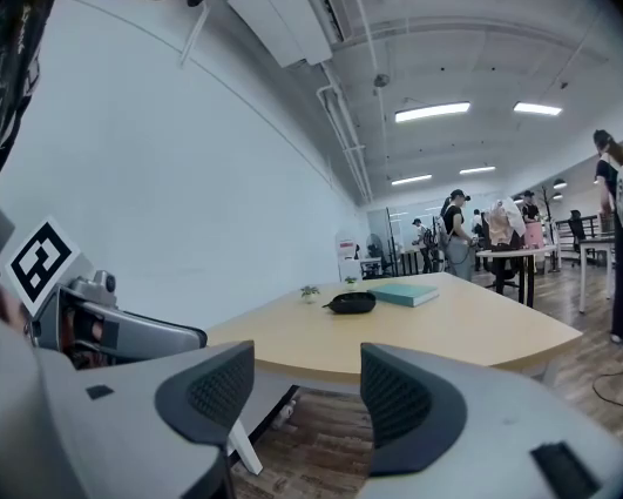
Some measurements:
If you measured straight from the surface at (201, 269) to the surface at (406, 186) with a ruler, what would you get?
6.01 metres
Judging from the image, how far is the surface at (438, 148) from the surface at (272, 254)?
5.65 metres
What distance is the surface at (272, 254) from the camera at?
1.16 metres
